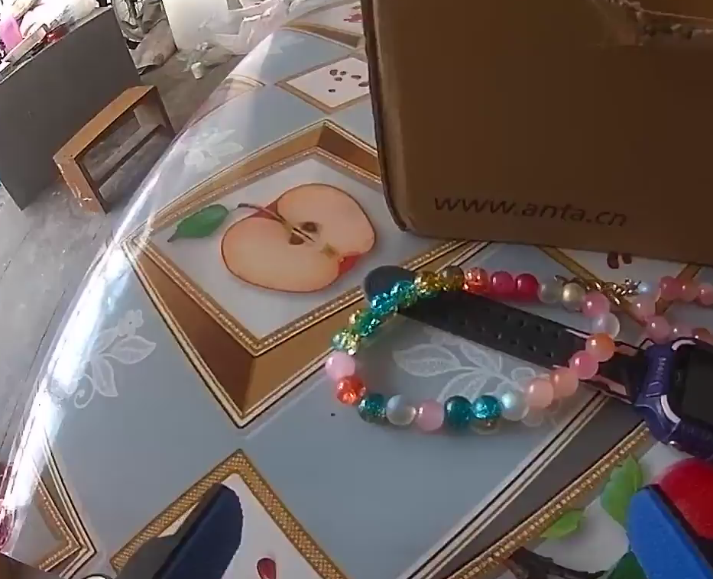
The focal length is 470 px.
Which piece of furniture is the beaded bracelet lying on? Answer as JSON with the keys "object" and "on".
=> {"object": "beaded bracelet", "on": "table"}
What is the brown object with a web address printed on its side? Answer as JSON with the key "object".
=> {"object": "cardboard box"}
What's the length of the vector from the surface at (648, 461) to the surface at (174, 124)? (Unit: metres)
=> 1.452 m
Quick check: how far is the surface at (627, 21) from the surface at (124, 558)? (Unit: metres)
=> 0.235 m
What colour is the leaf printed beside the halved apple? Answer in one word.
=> Green
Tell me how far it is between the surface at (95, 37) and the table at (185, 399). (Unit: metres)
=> 1.488 m
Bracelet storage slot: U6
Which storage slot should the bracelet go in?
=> Slot U6
